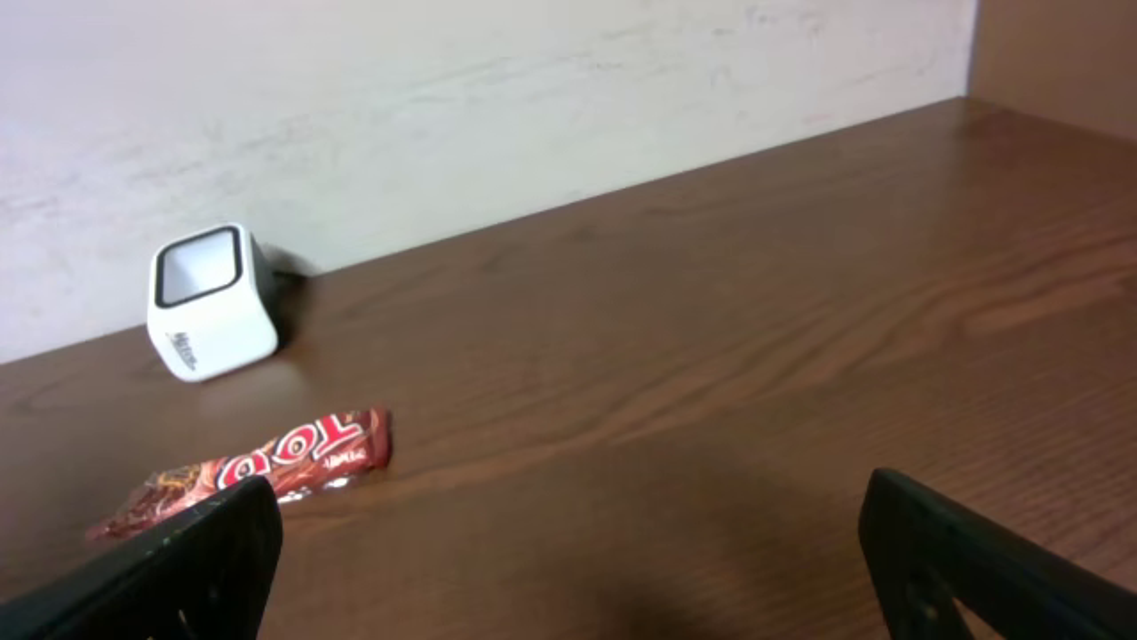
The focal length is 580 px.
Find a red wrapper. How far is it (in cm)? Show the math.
Location: (333, 447)
Edge pixels: (87, 534), (388, 432)
Span in the image = √((388 − 87)² + (534 − 432)²) = 318 px
Real span ≈ 19.7 cm
Distance = focal length × real span / span in the image = 580 × 19.7 / 318 = 35.9 cm
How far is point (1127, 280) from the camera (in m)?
0.333
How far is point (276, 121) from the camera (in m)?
0.521
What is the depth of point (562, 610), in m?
0.246
